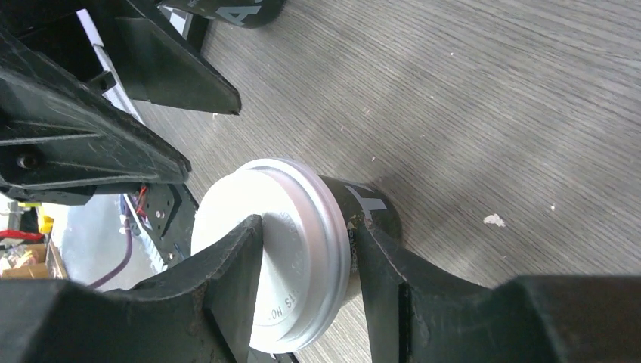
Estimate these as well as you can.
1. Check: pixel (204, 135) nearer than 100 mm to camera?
no
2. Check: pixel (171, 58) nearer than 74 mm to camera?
no
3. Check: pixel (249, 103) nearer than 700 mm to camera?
yes
